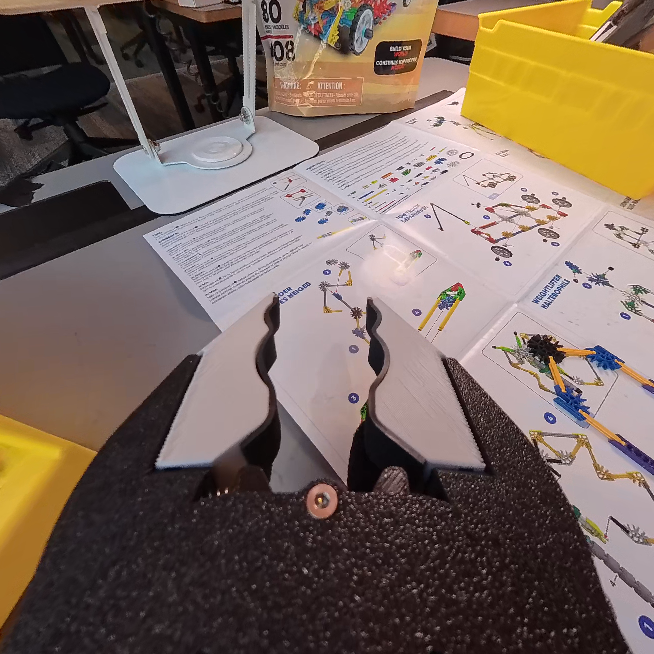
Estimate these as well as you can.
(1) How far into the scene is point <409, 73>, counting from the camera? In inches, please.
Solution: It's about 15.7in away.
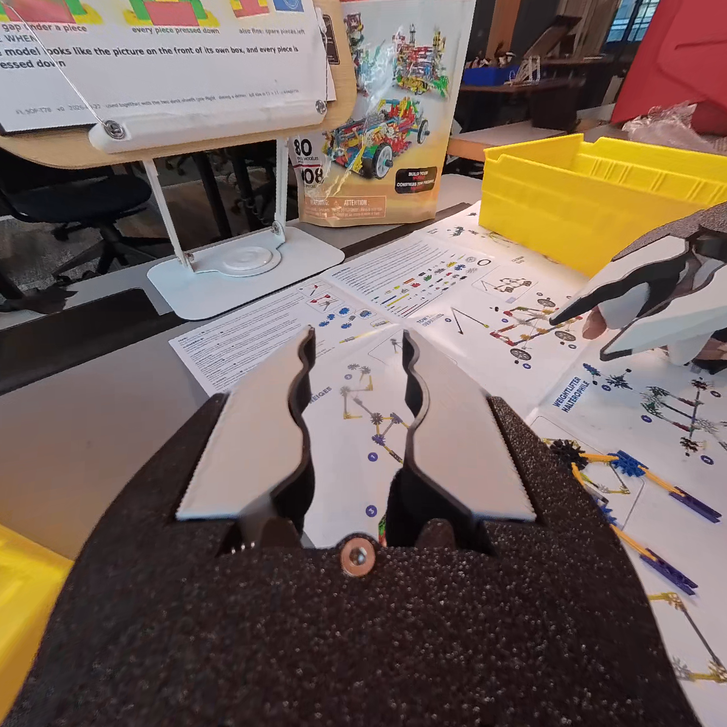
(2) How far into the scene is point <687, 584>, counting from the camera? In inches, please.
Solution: It's about 6.2in away.
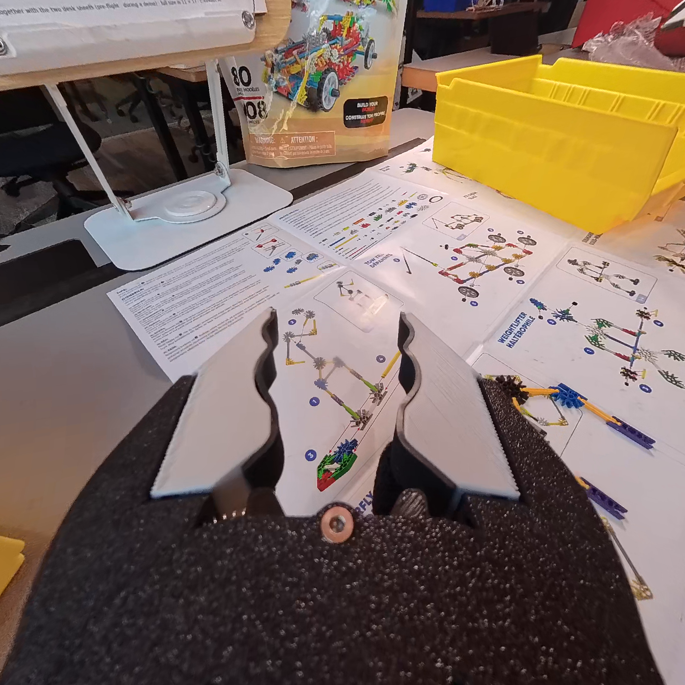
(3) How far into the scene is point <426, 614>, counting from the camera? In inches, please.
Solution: It's about 1.7in away.
